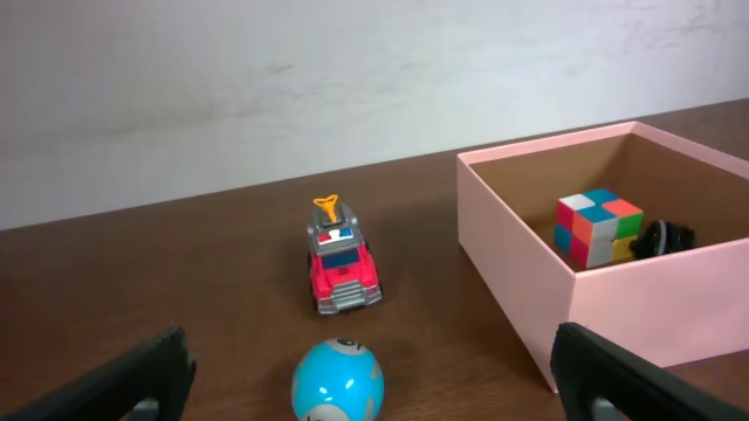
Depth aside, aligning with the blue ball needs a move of 2.0 centimetres to the left and 11.9 centimetres down.
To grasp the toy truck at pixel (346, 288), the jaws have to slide left.
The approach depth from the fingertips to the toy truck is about 19.4 centimetres.
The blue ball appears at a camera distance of 22.6 centimetres.
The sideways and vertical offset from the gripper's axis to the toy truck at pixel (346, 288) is 2.4 centimetres to the left and 13.1 centimetres down.
